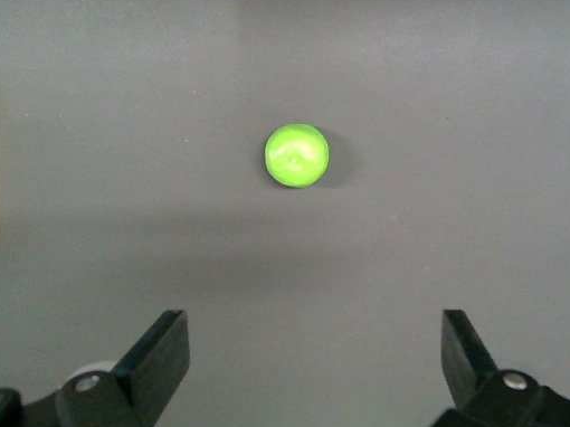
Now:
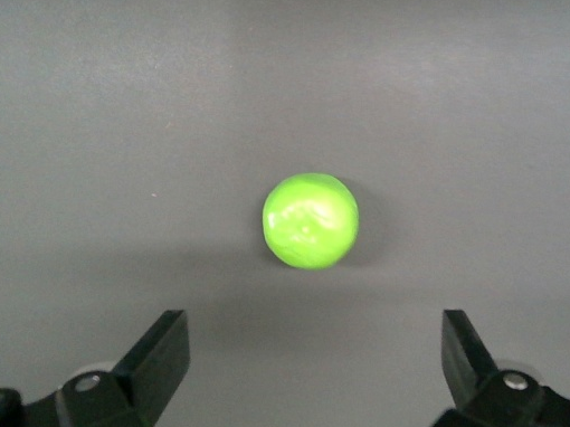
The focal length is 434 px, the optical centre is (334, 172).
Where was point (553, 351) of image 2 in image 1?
[461, 242]
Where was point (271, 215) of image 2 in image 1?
[270, 151]
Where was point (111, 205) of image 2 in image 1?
[156, 147]
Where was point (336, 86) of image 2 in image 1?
[313, 62]
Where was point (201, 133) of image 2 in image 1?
[219, 96]
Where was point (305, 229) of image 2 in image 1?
[294, 160]
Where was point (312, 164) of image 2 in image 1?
[297, 117]
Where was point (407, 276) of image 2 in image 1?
[363, 194]
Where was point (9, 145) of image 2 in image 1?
[80, 106]
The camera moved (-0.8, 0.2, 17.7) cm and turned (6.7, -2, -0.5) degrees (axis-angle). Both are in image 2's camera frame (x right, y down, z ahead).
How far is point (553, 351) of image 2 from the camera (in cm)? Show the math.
Same point in image 1: (461, 242)
Lens distortion: small
Corrected for the turn = (461, 242) rotated by (-6.7, 2, 0.5) degrees = (480, 298)
Disparity in x = 480 - 553 = -73 px
Pixels from centre = 480 - 334 = 146 px
Depth = (focal length × move right - pixels from centre × move ahead) / disparity = (434 × (-0.8) - 146 × 17.7) / (-73) = (-347.2 - 2584.2) / (-73) = -2931.4 / (-73) = 40.2 cm
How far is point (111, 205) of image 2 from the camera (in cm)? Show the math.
Same point in image 1: (156, 147)
Lens distortion: small
Corrected for the turn = (156, 147) rotated by (-6.7, 2, 0.5) degrees = (173, 196)
Disparity in x = 173 - 111 = 62 px
Pixels from centre = 173 - 334 = -161 px
Depth = (focal length × move right - pixels from centre × move ahead) / disparity = (434 × (-0.8) - (-161) × 17.7) / 62 = (-347.2 - (-2849.7)) / 62 = 2502.5 / 62 = 40.4 cm
